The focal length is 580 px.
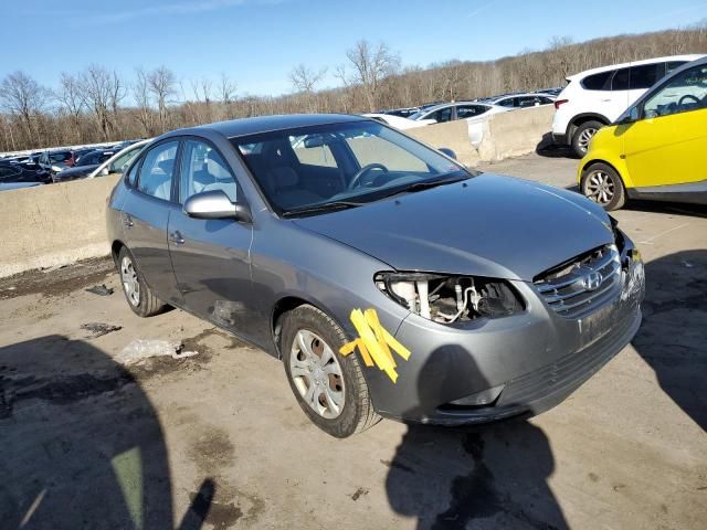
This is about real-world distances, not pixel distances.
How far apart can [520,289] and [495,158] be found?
11894mm

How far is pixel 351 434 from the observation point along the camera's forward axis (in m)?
3.02

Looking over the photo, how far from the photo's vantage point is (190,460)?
311 centimetres

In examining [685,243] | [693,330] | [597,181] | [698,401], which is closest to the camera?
[698,401]

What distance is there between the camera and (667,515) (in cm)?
237

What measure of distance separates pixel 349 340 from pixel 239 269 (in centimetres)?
101

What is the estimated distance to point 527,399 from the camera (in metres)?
2.59

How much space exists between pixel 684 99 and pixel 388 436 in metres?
5.44

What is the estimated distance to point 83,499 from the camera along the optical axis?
2.86 meters

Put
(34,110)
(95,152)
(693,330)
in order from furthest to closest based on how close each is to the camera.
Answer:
1. (34,110)
2. (95,152)
3. (693,330)

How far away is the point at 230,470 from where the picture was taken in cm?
300

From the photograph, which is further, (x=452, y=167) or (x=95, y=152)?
(x=95, y=152)

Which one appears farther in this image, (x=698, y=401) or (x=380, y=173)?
(x=380, y=173)

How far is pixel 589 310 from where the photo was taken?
2766mm

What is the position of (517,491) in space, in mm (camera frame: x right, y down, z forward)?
(732, 1013, 2586)

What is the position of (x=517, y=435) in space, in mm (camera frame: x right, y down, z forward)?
(849, 883, 3000)

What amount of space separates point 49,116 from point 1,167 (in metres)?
62.2

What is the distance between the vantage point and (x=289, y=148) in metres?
3.93

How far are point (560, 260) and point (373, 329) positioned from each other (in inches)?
37.2

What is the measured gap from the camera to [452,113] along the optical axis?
18.4 meters

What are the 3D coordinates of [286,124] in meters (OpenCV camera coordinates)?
(-0.49, -1.02, 4.21)

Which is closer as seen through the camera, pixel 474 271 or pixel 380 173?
pixel 474 271

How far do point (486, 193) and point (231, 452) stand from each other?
209 cm
